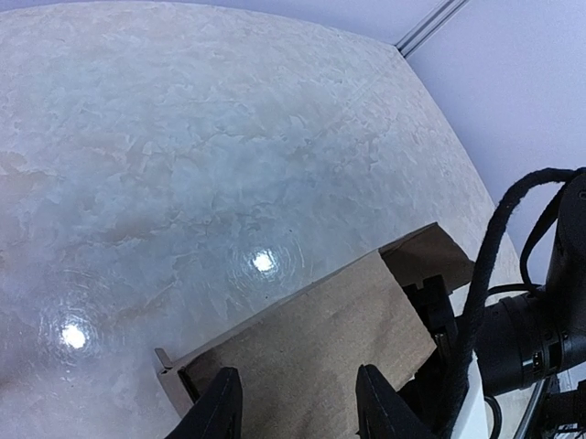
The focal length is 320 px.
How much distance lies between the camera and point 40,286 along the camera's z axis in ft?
0.487

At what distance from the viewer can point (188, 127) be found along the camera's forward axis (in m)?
0.250

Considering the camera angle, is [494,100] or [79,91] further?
[494,100]

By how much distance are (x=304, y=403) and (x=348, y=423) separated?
0.068ft

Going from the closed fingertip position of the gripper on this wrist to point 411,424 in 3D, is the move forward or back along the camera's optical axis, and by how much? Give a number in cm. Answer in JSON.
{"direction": "back", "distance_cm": 3.5}

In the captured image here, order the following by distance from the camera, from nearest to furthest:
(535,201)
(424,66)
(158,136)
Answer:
(158,136) → (535,201) → (424,66)

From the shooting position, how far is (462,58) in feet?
1.873

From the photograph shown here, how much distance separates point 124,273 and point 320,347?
0.436ft

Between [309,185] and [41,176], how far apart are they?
0.221 m

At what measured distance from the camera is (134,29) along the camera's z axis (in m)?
0.261

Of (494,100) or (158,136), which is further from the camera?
(494,100)

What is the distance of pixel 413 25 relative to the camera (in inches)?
22.59

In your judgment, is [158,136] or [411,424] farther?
[158,136]

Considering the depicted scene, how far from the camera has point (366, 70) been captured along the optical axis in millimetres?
462

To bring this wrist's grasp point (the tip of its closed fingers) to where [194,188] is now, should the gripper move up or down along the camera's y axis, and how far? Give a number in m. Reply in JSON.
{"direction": "up", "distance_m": 0.074}

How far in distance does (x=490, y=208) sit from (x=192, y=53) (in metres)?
0.533

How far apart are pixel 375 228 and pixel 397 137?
17.0cm

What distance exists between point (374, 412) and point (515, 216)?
0.638 meters

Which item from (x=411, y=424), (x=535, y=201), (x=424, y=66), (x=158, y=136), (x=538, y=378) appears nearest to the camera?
(x=411, y=424)

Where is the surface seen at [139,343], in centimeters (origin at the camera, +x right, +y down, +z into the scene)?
(-9.2, 7.4, 16.9)

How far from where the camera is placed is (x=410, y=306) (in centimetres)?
14.4

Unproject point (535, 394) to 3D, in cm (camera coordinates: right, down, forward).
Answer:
(41.0, 29.7, 38.5)

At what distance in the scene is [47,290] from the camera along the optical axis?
150 millimetres

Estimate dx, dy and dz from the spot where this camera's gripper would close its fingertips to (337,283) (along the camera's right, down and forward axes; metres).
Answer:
(0.017, -0.024, 0.041)

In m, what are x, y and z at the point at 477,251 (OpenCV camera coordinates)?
(0.269, 0.047, 0.421)

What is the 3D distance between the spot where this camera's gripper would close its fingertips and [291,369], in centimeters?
1.8

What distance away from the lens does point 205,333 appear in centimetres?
19.3
